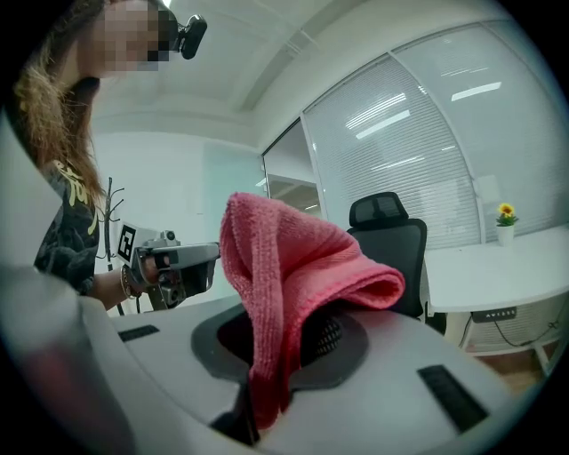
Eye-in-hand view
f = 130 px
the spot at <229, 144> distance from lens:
174 cm.
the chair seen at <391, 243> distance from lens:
69 cm.
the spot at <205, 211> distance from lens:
139 cm.
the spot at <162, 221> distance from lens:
112 cm.
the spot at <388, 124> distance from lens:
69 cm.
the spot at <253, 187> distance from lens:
183 cm.
